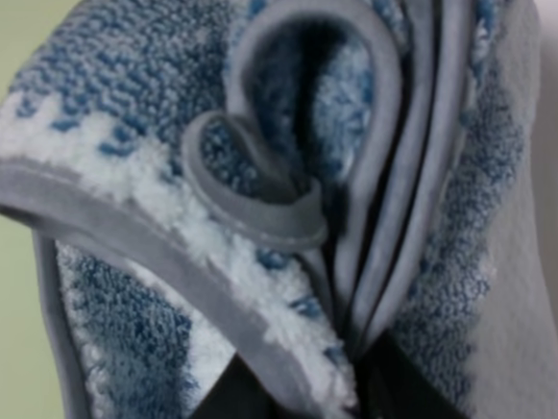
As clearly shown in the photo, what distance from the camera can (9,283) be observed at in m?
0.35

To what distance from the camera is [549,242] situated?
0.31 metres

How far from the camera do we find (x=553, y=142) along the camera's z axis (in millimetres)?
309

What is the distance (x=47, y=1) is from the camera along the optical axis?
338mm

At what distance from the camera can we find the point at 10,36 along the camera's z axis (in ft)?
1.12

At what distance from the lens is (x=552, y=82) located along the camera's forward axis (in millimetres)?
308

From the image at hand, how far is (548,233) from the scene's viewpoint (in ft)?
1.02
